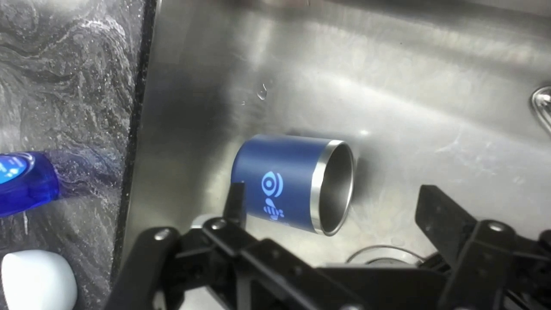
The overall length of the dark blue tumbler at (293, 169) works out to 130 millimetres.
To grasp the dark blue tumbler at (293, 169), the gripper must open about 91 millimetres.
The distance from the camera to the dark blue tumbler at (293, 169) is 299 millimetres.
